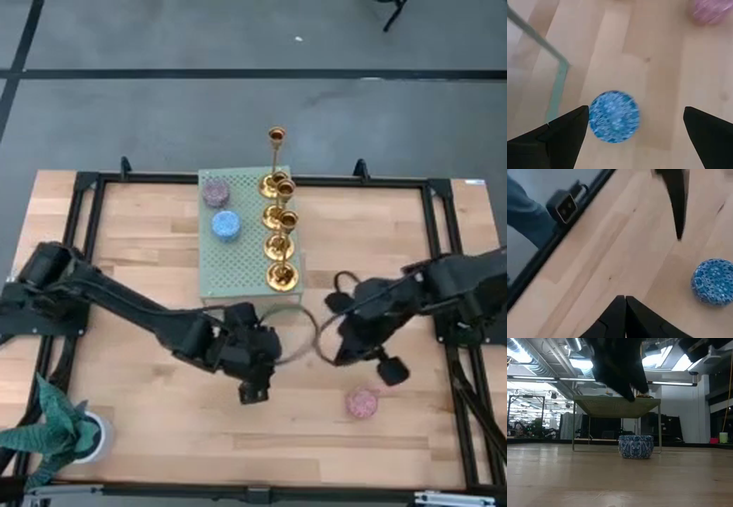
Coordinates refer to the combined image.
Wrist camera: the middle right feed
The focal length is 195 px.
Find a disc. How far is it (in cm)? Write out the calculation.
Position in the image: (718, 281)
Edges: (717, 258), (717, 305)
Apparent size = 305 - 258 = 47 px
Real size: about 6.5 cm
Distance from the camera = focal length * real size / apparent size = 195 * 6.5 / 47 = 27.0 cm
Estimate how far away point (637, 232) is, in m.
0.351
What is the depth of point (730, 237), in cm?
31.8
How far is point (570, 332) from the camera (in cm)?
29.8
